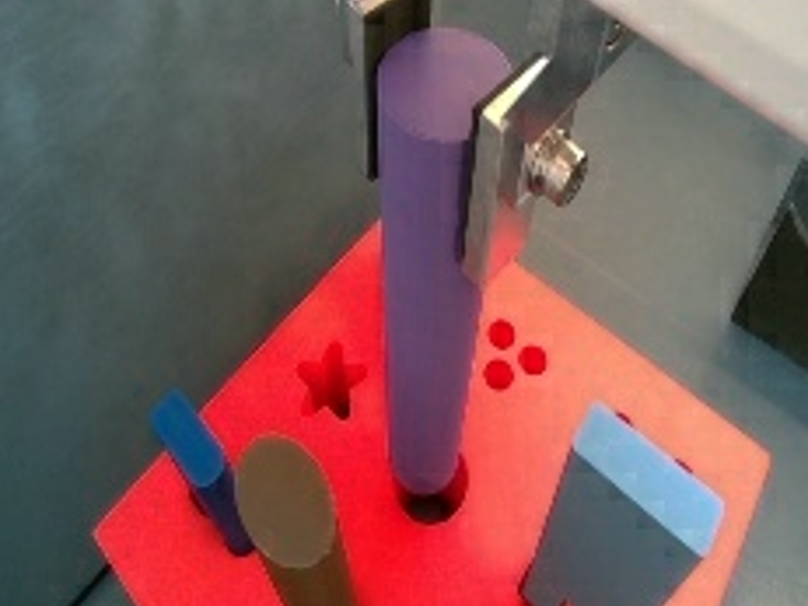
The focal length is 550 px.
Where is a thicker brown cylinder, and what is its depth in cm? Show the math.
Position in the image: (288, 506)
Endpoints: (271, 572), (341, 548)
Apparent span = sqrt((341 - 271)**2 + (572 - 548)**2) = 74 px
Actual span ~ 1.9 cm
Distance = focal length * actual span / apparent span = 550 * 1.9 / 74 = 14.1 cm
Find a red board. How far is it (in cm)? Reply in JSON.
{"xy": [435, 600], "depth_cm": 23.5}
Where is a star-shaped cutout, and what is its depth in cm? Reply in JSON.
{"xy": [330, 380], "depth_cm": 30.6}
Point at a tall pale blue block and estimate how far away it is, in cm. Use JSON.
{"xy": [624, 527], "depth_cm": 15.7}
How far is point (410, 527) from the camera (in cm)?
25.0
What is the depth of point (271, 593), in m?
0.24
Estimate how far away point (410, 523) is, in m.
0.25
